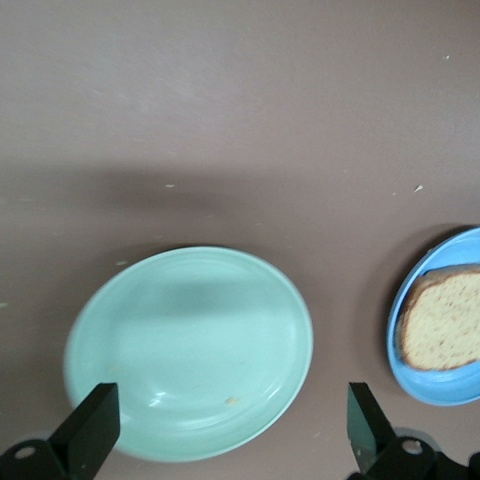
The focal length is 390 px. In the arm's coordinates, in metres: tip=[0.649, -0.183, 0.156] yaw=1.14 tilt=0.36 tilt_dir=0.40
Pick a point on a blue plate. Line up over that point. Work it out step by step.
Blue plate: pixel (474, 380)
Spot straight below the gripper: (192, 262)
Gap right in the picture ≈ 0.298 m
Gap up in the picture ≈ -0.174 m
Picture right, in the arm's axes = (cos(yaw), sin(yaw)) = (cos(1.14), sin(1.14)) = (0.418, 0.909)
Picture up, in the arm's axes = (-sin(yaw), cos(yaw)) = (-0.909, 0.418)
Move = gap right · picture right + gap up · picture up = 0.298 · (0.418, 0.909) + (-0.174) · (-0.909, 0.418) = (0.283, 0.198) m
New position = tip + move = (0.649, -0.183) + (0.283, 0.198) = (0.932, 0.015) m
Distance to move = √(0.283² + 0.198²) = 0.345 m
Lined up before the move (within 0.02 m)? 0.345 ≥ 0.02, so no
